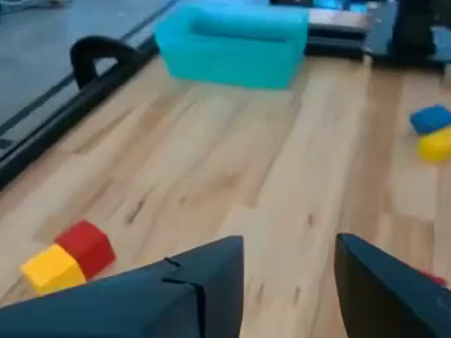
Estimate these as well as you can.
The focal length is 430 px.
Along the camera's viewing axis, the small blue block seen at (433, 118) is 17.8in out.
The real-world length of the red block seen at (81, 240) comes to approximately 1.6in.
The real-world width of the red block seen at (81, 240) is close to 1.1in.
